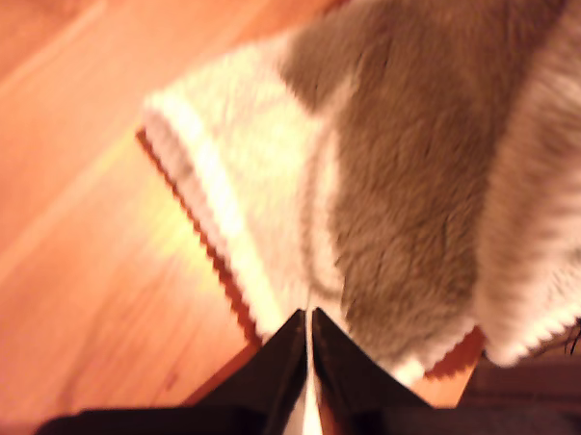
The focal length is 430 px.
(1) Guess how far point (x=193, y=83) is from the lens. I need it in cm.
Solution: From the viewpoint of this photo, point (x=193, y=83) is 18.4 cm away.
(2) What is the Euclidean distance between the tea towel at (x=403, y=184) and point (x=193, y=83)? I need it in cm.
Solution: distance from the tea towel at (x=403, y=184) to point (x=193, y=83) is roughly 10.2 cm
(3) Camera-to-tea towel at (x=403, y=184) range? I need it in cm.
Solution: The tea towel at (x=403, y=184) appears at a camera distance of 20.2 cm.
